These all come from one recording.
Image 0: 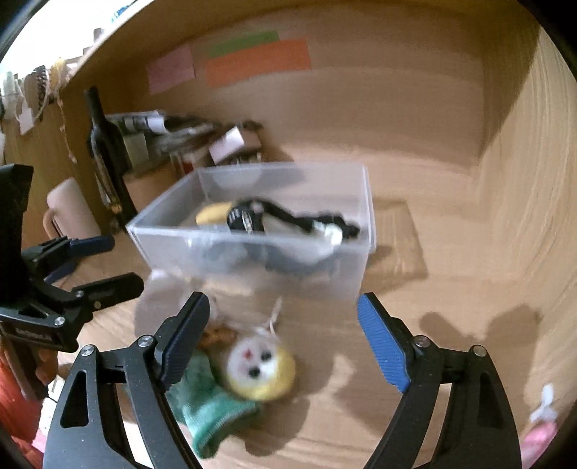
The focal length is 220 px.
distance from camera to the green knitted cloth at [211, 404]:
102 mm
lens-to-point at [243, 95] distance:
355 mm
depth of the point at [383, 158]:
352 mm
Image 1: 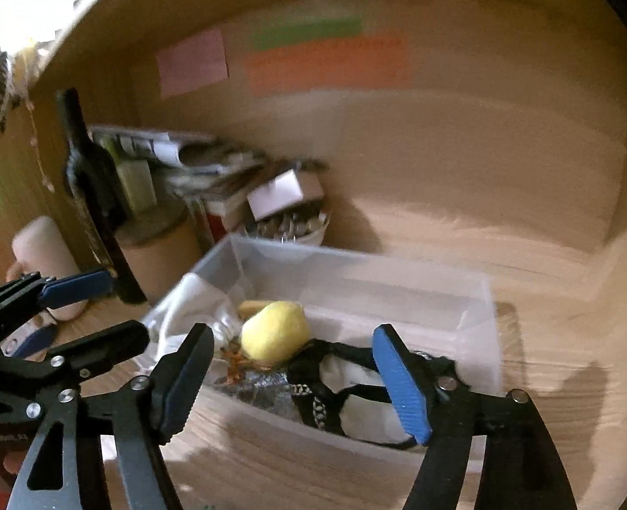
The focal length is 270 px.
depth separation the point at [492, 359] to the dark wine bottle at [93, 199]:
85 mm
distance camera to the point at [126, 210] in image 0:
326 mm
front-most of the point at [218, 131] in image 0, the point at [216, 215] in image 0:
the point at [216, 215] in image 0
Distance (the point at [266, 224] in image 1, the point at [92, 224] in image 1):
212 mm
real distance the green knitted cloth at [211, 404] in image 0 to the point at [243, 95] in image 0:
450 mm
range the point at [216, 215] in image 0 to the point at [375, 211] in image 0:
222 mm
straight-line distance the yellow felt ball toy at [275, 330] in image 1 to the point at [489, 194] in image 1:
284 mm
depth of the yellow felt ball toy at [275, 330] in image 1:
182 mm
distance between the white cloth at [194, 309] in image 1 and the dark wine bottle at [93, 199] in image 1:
193 mm
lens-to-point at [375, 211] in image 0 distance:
304 mm
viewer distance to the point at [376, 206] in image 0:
313 mm
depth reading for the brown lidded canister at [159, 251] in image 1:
233 mm
